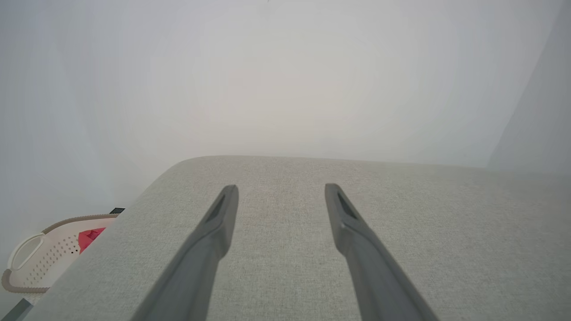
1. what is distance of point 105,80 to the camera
50.1 centimeters
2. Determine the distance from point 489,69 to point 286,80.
45.4 centimeters
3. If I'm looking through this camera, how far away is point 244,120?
53.7 centimeters
